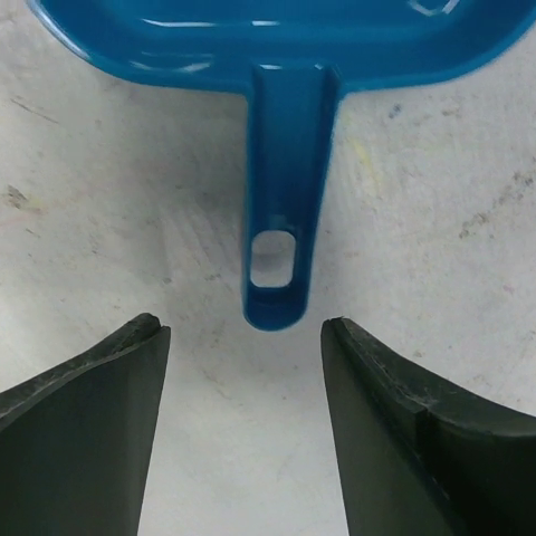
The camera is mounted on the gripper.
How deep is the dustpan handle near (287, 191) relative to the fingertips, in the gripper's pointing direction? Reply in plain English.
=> 2.7 cm.
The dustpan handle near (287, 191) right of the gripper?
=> Yes
